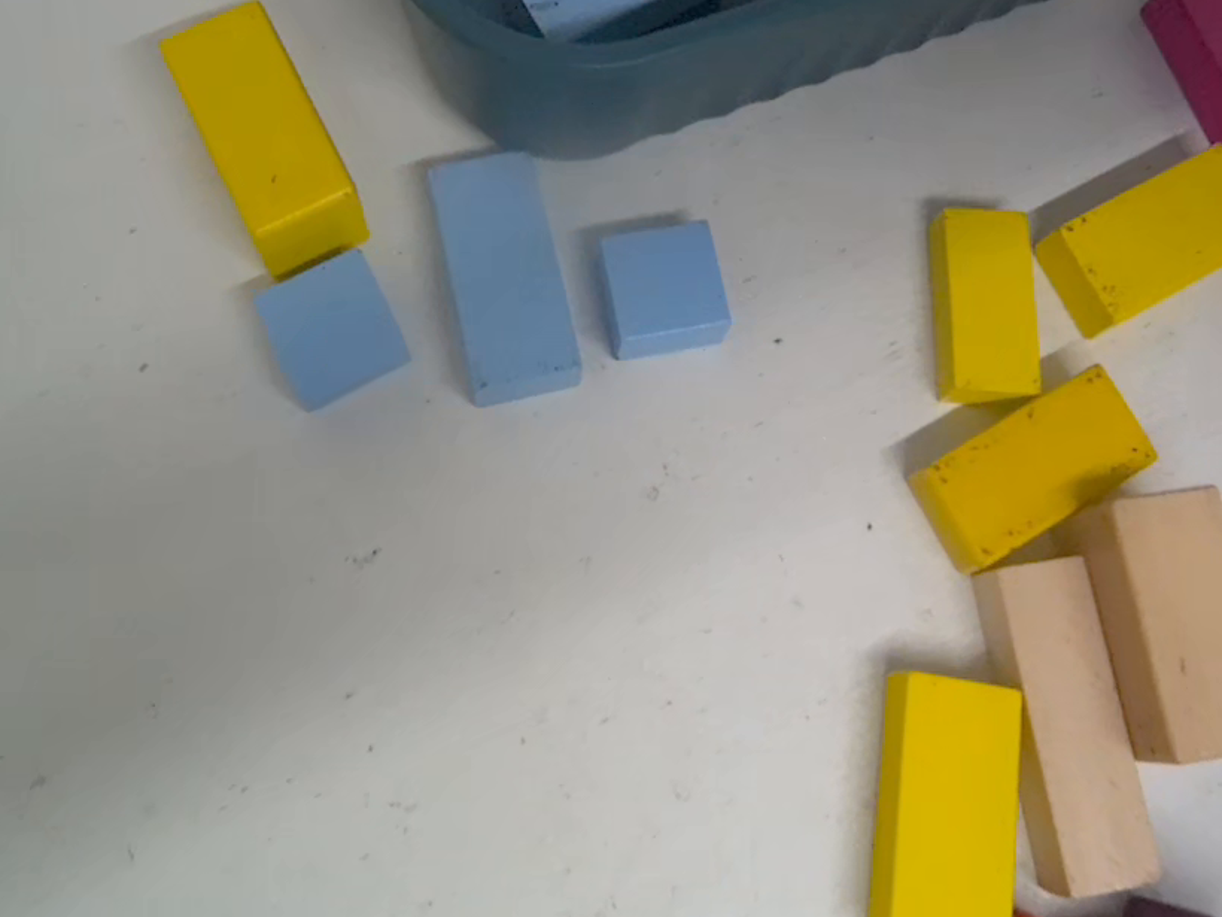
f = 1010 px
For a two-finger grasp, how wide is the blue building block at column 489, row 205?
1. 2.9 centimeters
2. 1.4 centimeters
1. 2.9 centimeters
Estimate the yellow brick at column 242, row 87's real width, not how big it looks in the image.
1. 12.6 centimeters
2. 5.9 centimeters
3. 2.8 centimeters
3. 2.8 centimeters
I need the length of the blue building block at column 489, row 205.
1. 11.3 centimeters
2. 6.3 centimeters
2. 6.3 centimeters
